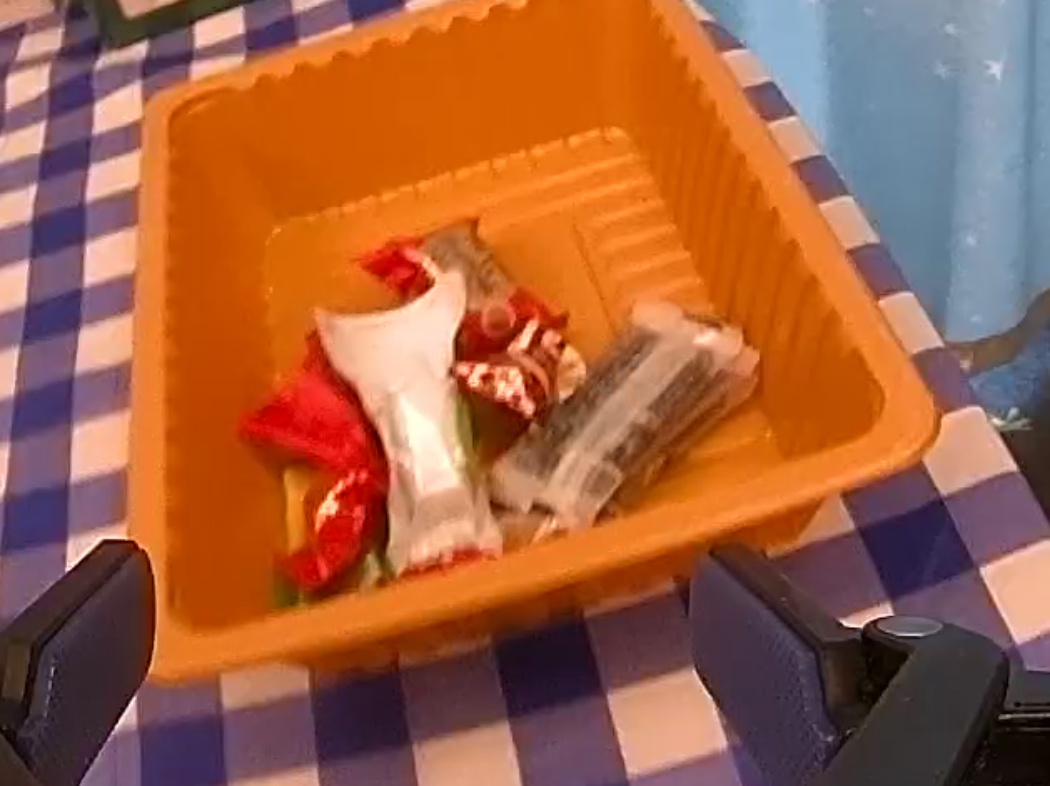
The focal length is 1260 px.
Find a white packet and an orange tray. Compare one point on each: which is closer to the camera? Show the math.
White packet: pixel (393, 359), depth ≈ 40.0 cm
Orange tray: pixel (570, 110), depth ≈ 50.9 cm
Comparison: 40.0 < 50.9
Closer: white packet
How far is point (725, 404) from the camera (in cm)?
38.7
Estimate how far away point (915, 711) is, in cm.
7.9
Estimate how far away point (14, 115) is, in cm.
64.2
